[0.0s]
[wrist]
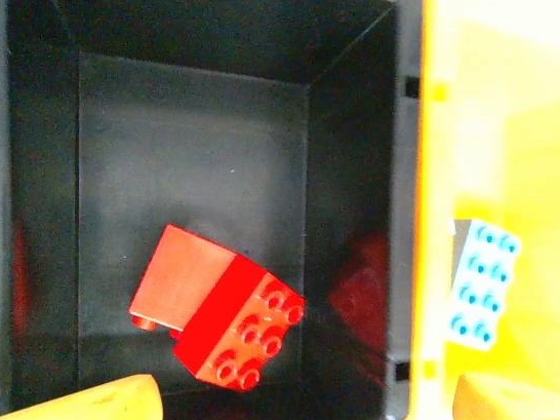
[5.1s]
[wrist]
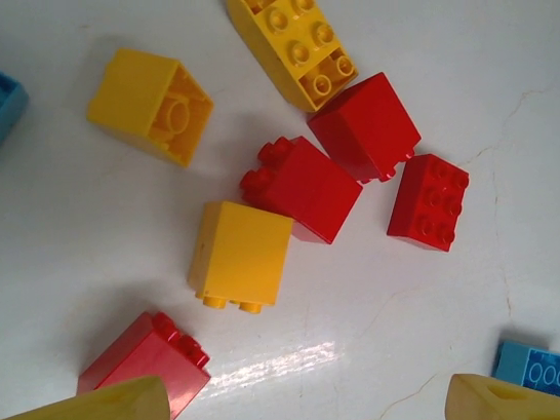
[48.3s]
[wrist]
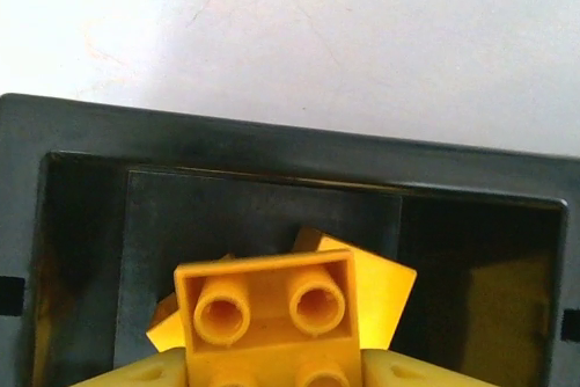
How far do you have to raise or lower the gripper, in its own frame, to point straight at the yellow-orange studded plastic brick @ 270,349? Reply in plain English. You need 1.3cm up.
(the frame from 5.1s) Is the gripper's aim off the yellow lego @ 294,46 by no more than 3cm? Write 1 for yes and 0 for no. 0
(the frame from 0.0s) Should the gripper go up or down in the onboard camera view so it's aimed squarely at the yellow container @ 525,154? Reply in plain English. Up.
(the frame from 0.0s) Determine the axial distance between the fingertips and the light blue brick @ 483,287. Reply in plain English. Something like 10.9cm.
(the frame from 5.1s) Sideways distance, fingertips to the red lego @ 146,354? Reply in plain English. 5.9cm left or so.
